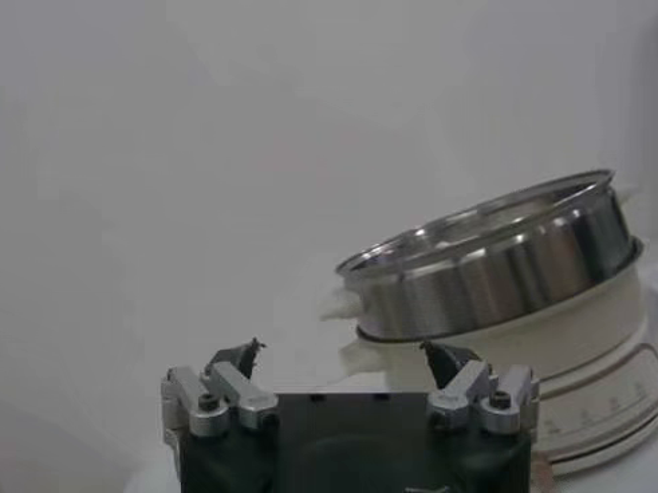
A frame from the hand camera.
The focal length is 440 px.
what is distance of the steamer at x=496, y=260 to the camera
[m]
Approx. 0.341 meters.

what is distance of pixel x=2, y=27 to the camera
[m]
Approx. 0.661 meters.

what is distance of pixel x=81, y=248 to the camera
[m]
Approx. 0.697 meters.

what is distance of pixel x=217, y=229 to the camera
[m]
Approx. 0.741 meters.

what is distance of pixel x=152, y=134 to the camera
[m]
Approx. 0.714 meters.

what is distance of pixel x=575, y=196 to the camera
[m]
Approx. 0.340 meters.

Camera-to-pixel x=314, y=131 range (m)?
Approx. 0.773 meters.

